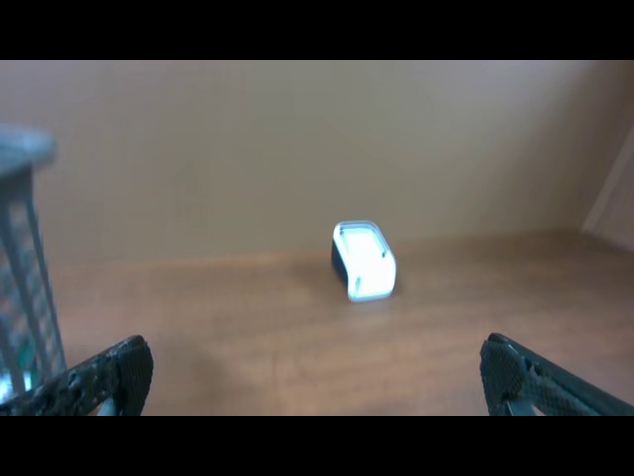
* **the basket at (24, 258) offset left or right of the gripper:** Left: 0.227 metres.
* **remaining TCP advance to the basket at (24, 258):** 0.142 metres.
